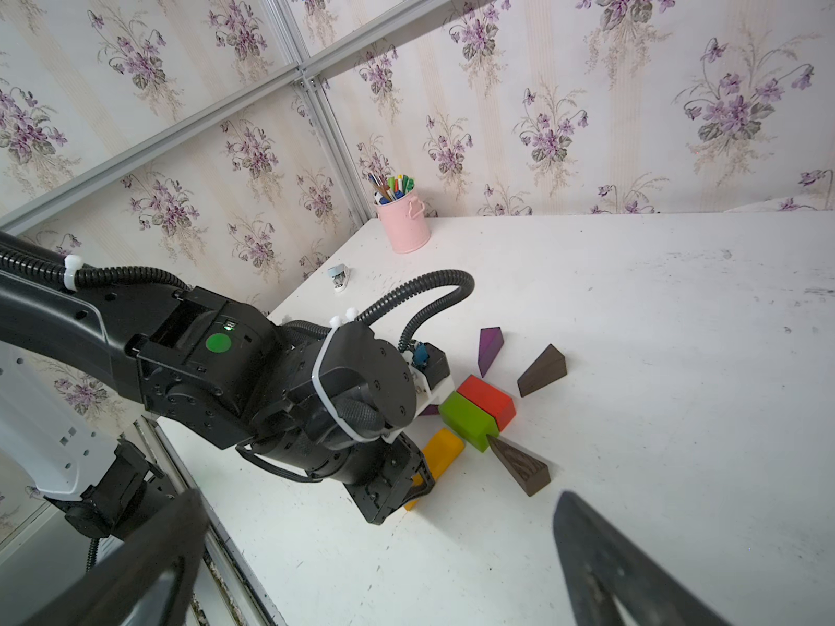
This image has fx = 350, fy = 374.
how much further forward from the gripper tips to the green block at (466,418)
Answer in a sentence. The approach depth from the fingertips to the green block at (466,418) is about 9 in.
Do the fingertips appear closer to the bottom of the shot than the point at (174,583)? No.
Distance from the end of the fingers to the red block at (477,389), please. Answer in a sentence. The red block at (477,389) is located 14 in from the end effector's fingertips.
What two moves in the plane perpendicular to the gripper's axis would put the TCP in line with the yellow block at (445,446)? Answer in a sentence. The sideways and vertical offset from the gripper's axis to the yellow block at (445,446) is 3 in to the right and 8 in down.
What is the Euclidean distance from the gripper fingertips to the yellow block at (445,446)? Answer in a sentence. From the end effector fingertips to the yellow block at (445,446) it is 13 in.
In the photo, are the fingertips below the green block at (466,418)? Yes.
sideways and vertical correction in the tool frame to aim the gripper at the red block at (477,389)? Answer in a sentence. In gripper coordinates, pointing the fingers straight at the red block at (477,389) calls for a shift of 5 in to the right and 7 in down.
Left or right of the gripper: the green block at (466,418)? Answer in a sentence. The green block at (466,418) lies to the gripper's right.
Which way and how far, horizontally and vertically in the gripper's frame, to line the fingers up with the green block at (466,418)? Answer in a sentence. The sideways and vertical offset from the gripper's axis to the green block at (466,418) is 4 in to the right and 7 in down.
